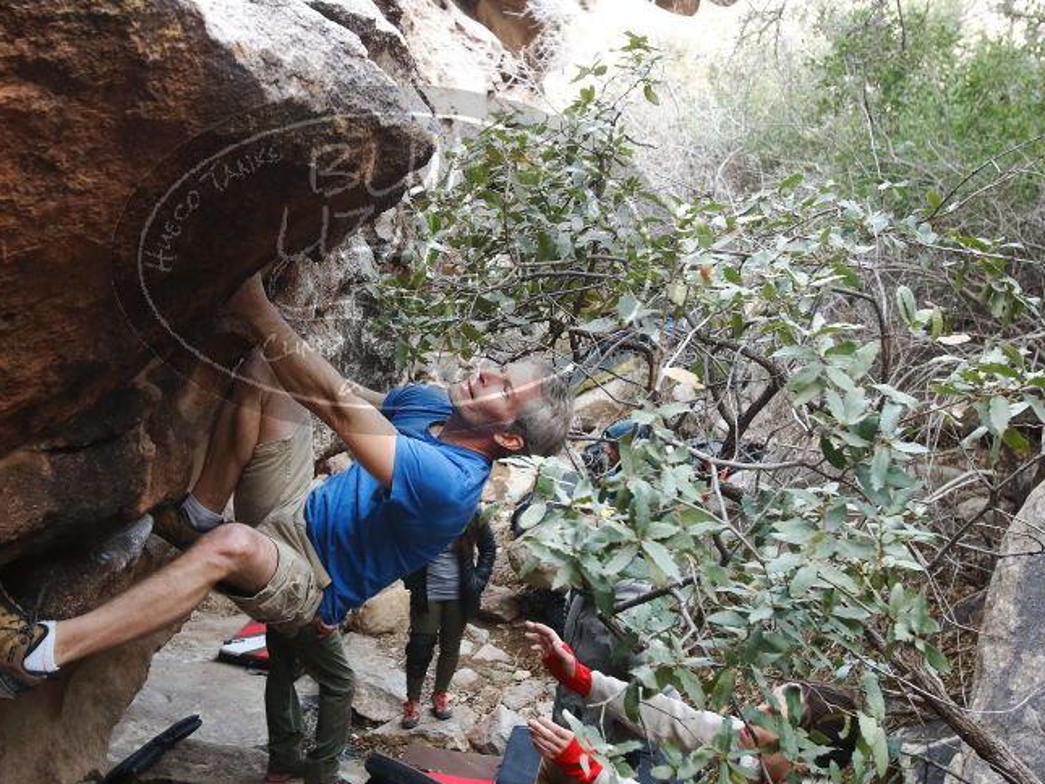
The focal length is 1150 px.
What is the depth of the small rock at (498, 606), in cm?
770.7
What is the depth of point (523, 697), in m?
6.59
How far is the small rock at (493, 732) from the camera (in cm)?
582.4
